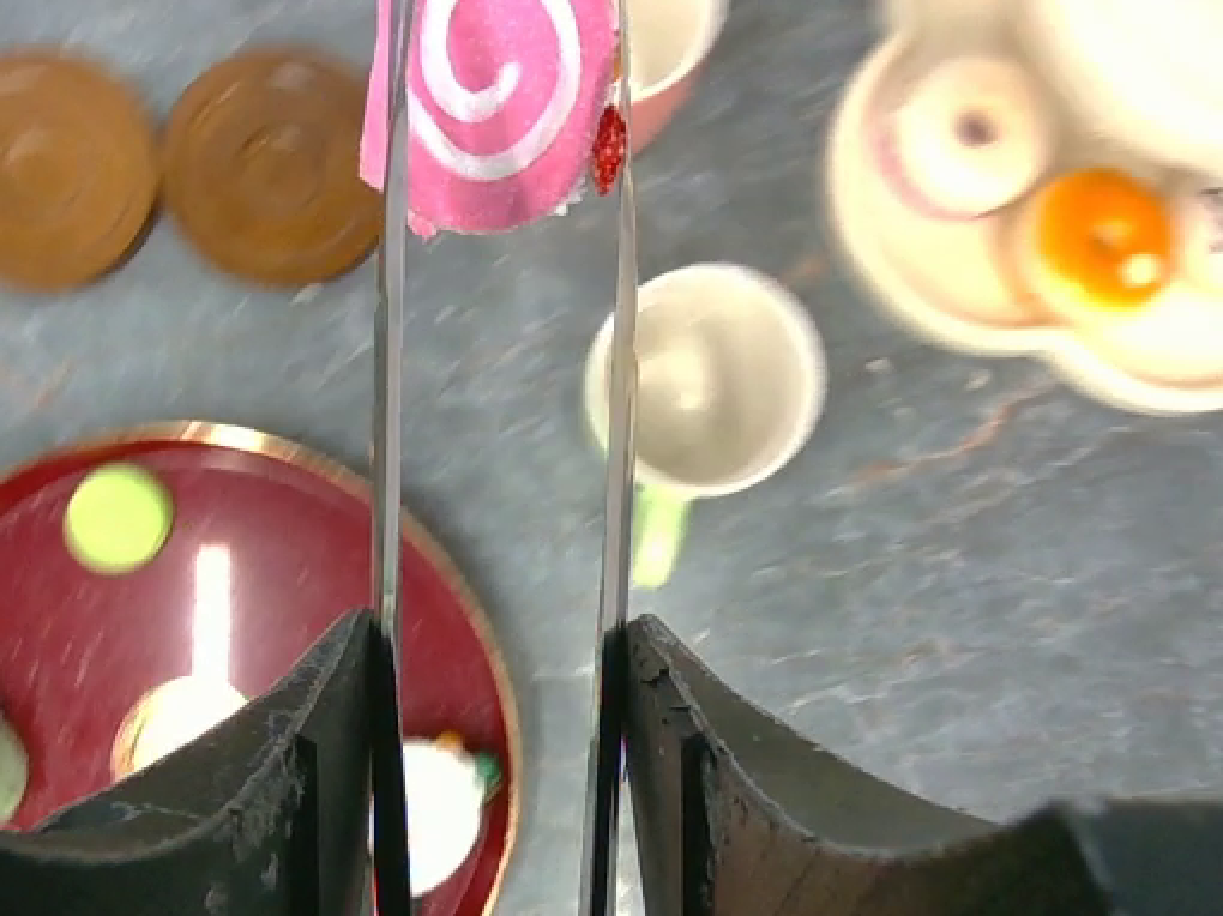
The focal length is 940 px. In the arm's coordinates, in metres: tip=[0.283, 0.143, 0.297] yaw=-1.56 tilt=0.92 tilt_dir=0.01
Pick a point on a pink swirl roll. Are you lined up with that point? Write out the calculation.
Pink swirl roll: at (509, 73)
Spot straight below the gripper: (510, 584)
Gap right in the image ≈ 0.002 m
Gap up in the image ≈ 0.089 m
Image right, in the arm's axes = (cos(yaw), sin(yaw)) = (cos(-1.56), sin(-1.56)) = (0.011, -1.000)
Image up, in the arm's axes = (-sin(yaw), cos(yaw)) = (1.000, 0.011)
Move = gap right × image right + gap up × image up = 0.002 × (0.011, -1.000) + 0.089 × (1.000, 0.011) = (0.089, -0.001) m
New position = tip + move = (0.283, 0.143) + (0.089, -0.001) = (0.372, 0.142) m
Distance to move = √(0.089² + (-0.001)²) = 0.089 m
Lined up (within 0.02 m)? 0.089 ≥ 0.02, so no
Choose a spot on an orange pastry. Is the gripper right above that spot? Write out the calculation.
Orange pastry: at (1097, 229)
Spot straight below the gripper: (510, 584)
Gap right in the image ≈ 0.256 m
Gap up in the image ≈ 0.151 m
Image right, in the arm's axes = (cos(yaw), sin(yaw)) = (cos(-1.56), sin(-1.56)) = (0.011, -1.000)
Image up, in the arm's axes = (-sin(yaw), cos(yaw)) = (1.000, 0.011)
Move = gap right × image right + gap up × image up = 0.256 × (0.011, -1.000) + 0.151 × (1.000, 0.011) = (0.154, -0.254) m
New position = tip + move = (0.283, 0.143) + (0.154, -0.254) = (0.437, -0.111) m
Distance to move = √(0.154² + (-0.254)²) = 0.297 m
Lined up (within 0.02 m)? 0.297 ≥ 0.02, so no
